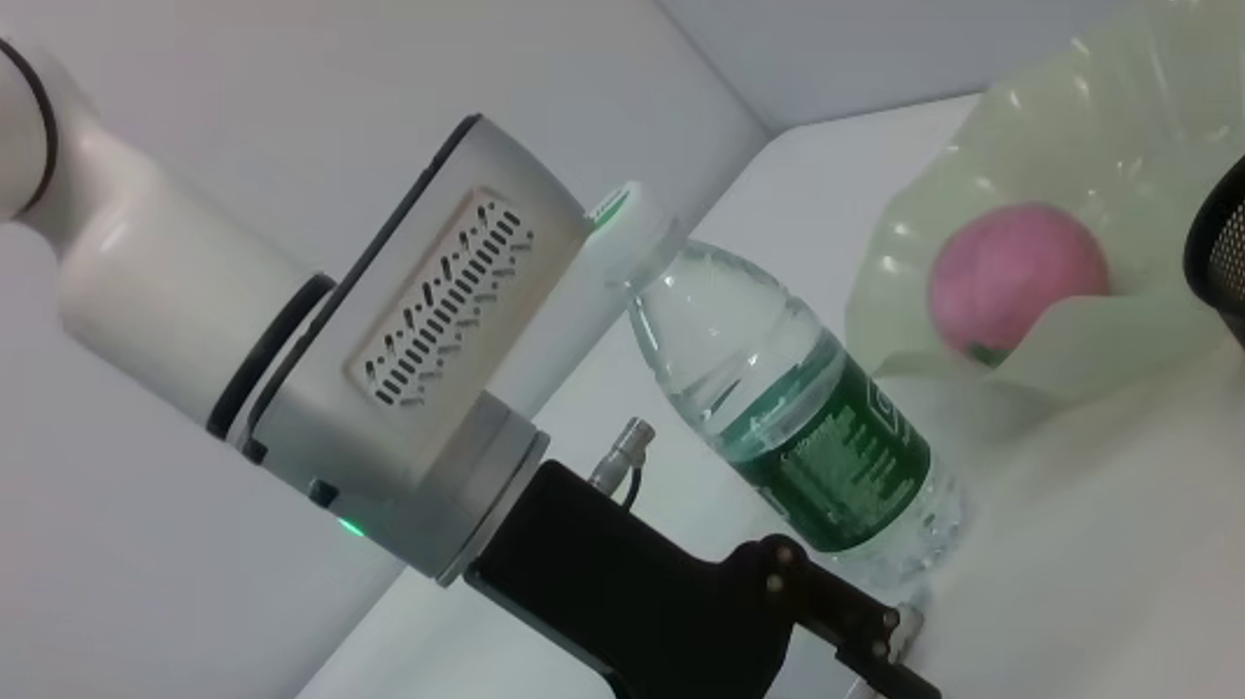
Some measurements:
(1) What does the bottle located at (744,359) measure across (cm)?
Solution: 5.7 cm
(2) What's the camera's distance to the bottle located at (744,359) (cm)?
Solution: 49.0 cm
